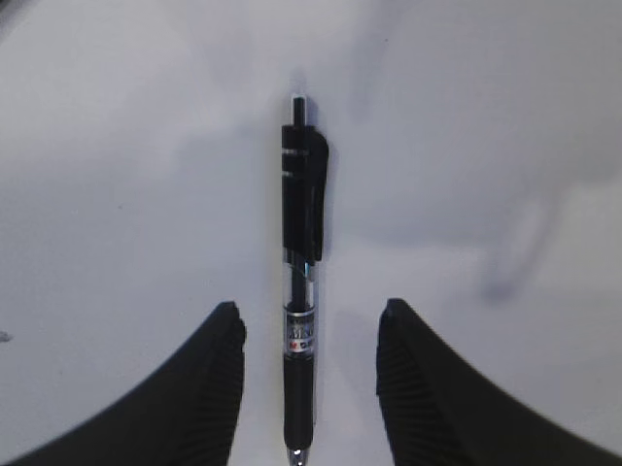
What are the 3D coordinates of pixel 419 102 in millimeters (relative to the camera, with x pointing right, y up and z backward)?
(37, 40, -168)

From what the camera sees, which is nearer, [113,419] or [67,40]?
[113,419]

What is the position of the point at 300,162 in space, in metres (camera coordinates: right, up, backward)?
(-0.004, 0.018, -0.162)

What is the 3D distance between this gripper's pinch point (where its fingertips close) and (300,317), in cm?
5.4

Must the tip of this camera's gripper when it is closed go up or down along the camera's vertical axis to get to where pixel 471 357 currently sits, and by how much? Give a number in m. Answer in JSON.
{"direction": "down", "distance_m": 0.032}

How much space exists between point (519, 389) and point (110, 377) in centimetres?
16.3

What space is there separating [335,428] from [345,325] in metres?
0.045

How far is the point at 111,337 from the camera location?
0.592 ft

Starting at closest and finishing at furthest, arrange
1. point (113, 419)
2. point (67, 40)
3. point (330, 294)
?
point (113, 419), point (67, 40), point (330, 294)

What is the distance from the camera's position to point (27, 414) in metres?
0.185

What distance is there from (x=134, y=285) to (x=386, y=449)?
0.401ft

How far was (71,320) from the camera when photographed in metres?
0.178

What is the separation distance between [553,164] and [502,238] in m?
0.032

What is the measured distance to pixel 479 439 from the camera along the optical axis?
0.064 m

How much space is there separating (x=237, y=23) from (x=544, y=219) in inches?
5.20

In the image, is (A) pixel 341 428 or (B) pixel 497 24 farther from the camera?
(A) pixel 341 428

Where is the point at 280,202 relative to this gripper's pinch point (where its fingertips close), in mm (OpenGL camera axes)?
(-11, 30, -52)

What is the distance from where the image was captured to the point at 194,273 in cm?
17.7

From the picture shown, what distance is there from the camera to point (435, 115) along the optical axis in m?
0.170

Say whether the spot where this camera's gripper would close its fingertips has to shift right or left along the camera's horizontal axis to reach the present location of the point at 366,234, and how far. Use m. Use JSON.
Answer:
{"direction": "right", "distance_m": 0.021}

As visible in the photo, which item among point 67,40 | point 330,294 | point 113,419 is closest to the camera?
point 113,419

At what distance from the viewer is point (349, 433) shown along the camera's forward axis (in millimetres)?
197

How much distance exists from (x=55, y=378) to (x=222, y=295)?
71 mm

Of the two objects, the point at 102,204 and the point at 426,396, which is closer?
the point at 426,396

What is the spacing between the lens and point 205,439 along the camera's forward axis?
80mm

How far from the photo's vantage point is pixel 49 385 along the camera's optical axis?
0.183 m

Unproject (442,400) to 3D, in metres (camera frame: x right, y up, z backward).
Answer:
(0.020, -0.029, -0.075)
